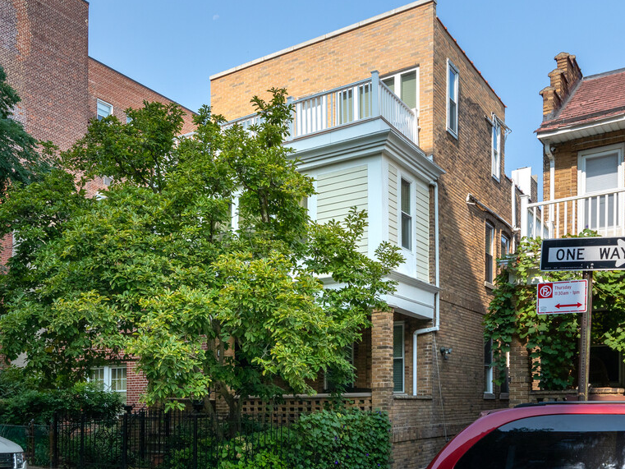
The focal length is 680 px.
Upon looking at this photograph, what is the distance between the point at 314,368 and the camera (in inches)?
372

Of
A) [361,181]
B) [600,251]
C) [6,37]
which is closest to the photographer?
[600,251]

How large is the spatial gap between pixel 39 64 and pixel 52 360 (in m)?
22.4

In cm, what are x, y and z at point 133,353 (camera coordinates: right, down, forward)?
(-237, 157, 894)

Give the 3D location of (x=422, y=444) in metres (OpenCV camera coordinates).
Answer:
(2.36, 4.51, 14.50)

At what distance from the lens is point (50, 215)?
461 inches

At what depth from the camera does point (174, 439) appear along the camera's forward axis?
12.3 m

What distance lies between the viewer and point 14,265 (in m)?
11.3

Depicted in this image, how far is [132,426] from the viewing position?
1274 cm

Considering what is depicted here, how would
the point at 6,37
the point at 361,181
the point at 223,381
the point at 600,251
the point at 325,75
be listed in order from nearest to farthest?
the point at 600,251 < the point at 223,381 < the point at 361,181 < the point at 325,75 < the point at 6,37

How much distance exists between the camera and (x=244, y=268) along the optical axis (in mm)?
9297

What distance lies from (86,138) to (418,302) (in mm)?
7570

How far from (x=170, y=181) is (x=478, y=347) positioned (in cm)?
1058

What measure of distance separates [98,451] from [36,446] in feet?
6.24

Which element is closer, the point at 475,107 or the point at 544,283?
the point at 544,283

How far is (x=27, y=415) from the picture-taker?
56.1 ft

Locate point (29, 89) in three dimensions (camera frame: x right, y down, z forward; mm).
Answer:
(-12116, -6211, 29178)

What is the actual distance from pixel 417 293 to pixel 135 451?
6642 millimetres

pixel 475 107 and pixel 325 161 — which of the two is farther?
pixel 475 107

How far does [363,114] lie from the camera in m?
14.8

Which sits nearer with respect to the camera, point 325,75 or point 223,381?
point 223,381

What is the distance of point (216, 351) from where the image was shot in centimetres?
1162

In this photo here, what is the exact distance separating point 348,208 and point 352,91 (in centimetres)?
274
